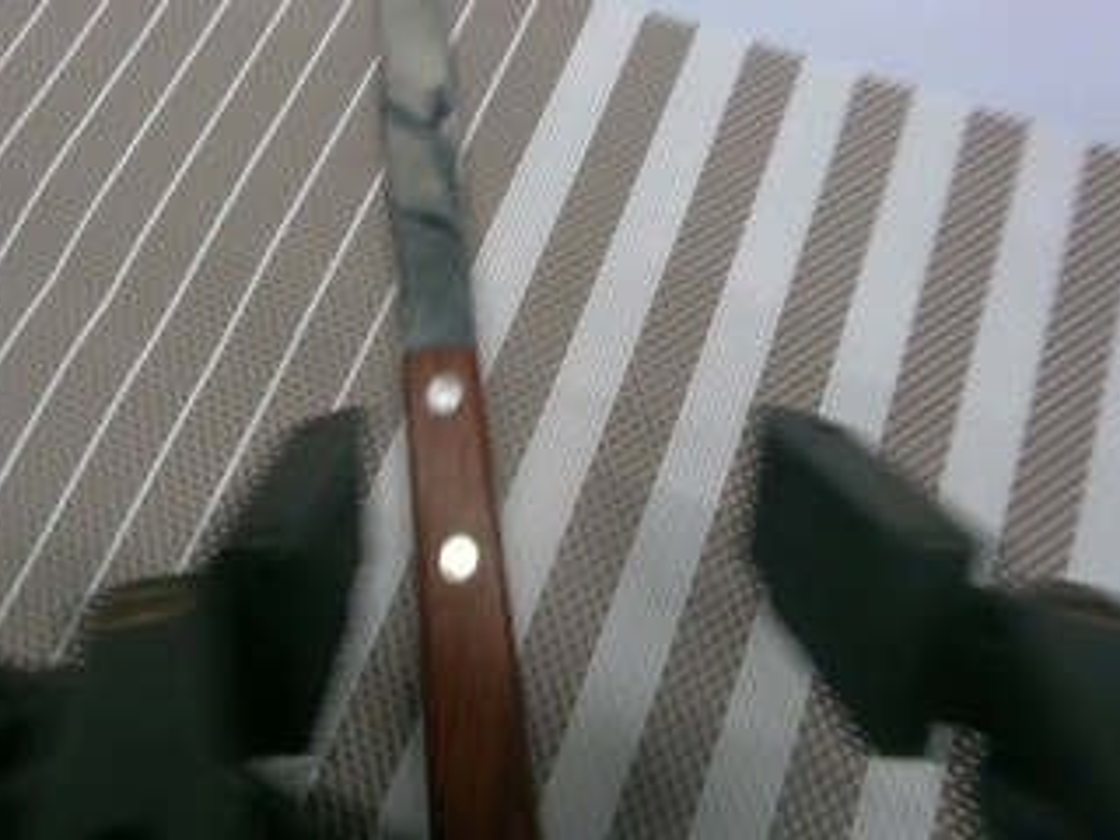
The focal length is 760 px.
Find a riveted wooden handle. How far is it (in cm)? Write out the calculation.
Pixel: (481, 803)
Opposite edges: (420, 597), (504, 590)
Size in the image = √((504 - 420)² + (597 - 590)²) = 84 px
Actual size ≈ 1.3 cm
Distance = focal length × actual size / size in the image = 760 × 1.3 / 84 = 11.8 cm
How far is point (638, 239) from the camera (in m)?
0.145
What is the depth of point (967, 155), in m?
0.148
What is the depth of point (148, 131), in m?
0.157
